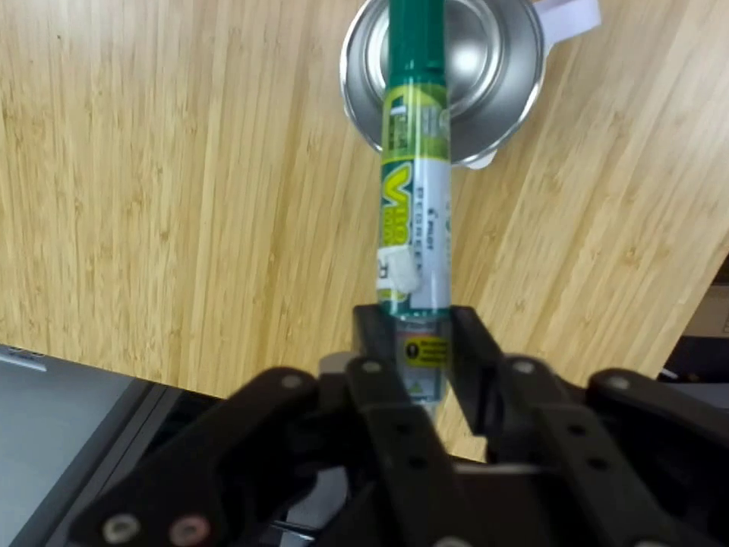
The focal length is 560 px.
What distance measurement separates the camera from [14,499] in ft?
2.637

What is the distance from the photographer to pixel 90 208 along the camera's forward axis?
419 mm

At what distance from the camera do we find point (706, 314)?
1325 mm

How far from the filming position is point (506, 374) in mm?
129

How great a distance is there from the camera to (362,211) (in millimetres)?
399

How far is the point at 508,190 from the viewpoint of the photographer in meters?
0.385

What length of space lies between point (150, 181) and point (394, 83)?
27.7 cm

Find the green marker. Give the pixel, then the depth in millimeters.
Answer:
[416,205], 175 millimeters

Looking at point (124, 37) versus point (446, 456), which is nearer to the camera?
point (446, 456)

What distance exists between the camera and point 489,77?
25.4 centimetres

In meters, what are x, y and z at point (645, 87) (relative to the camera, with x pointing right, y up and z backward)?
(0.168, 0.112, -0.351)

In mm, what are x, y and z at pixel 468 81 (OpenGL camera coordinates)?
(46, 86, -256)

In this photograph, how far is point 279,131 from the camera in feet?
1.244

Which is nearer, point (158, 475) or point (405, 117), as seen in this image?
point (158, 475)

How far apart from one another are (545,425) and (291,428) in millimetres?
48

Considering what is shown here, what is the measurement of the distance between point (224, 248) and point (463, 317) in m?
0.296

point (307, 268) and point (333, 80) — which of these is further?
point (307, 268)

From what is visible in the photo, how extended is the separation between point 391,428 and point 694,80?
344 mm
